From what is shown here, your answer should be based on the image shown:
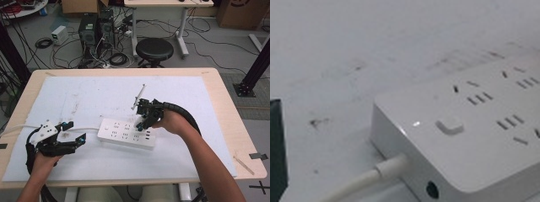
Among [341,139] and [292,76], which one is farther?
[292,76]

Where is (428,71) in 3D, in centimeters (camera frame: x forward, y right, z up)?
(31.5, 1.9, 2.3)

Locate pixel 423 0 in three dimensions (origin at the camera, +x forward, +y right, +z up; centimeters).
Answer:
(44.1, 2.0, 11.2)

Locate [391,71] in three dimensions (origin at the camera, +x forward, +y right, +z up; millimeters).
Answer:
(309, -11, 23)

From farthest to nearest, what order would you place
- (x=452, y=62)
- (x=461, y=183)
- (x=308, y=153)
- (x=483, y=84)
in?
1. (x=452, y=62)
2. (x=483, y=84)
3. (x=308, y=153)
4. (x=461, y=183)

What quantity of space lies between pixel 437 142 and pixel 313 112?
9.8cm

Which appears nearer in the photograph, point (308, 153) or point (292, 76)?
point (308, 153)

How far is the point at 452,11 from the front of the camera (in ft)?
1.384

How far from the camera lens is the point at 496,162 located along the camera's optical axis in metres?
0.191

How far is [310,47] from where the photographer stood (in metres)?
0.330

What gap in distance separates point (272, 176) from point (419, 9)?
1.150 ft

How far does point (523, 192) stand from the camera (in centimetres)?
20.2

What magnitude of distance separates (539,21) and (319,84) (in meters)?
0.258

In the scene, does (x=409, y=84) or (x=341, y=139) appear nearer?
(x=341, y=139)

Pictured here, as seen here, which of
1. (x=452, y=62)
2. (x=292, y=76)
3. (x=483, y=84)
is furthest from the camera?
(x=452, y=62)

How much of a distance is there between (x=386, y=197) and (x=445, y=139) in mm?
44

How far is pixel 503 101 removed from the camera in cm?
23.4

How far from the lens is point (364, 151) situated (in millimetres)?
231

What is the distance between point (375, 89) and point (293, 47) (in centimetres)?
9.2

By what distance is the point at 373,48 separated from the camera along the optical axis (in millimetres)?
338

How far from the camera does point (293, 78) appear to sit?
287mm

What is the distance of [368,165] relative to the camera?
22.1 cm

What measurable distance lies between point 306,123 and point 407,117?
0.243 feet
